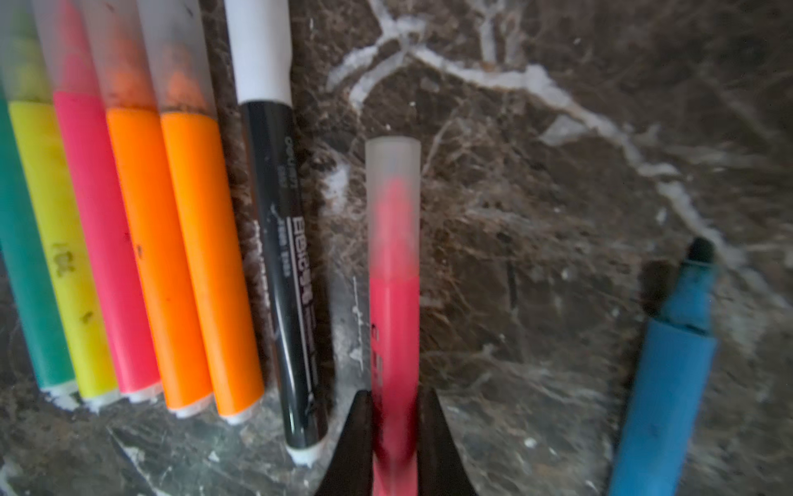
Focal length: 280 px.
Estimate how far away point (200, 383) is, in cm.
10.0
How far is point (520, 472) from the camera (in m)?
0.11
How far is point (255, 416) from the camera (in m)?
0.11
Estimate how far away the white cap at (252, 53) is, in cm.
7.9
